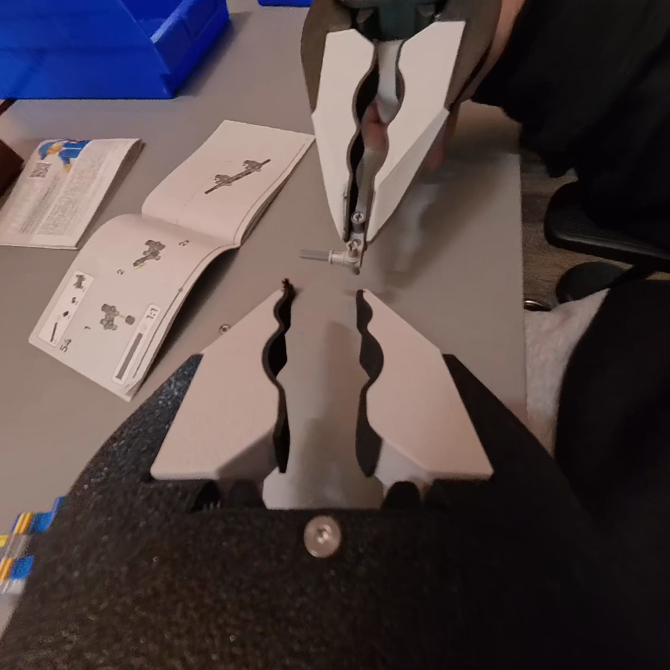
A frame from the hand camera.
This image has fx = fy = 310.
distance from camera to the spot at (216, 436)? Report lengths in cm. Approximately 7.0 centimetres.
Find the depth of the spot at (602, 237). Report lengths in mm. It's about 248 millimetres away.
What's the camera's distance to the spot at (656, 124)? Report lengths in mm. The depth is 196 millimetres.
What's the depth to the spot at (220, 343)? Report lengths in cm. Somewhere near 10.0 centimetres.
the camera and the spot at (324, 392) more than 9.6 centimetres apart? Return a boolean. True
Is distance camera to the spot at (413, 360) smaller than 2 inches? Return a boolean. False
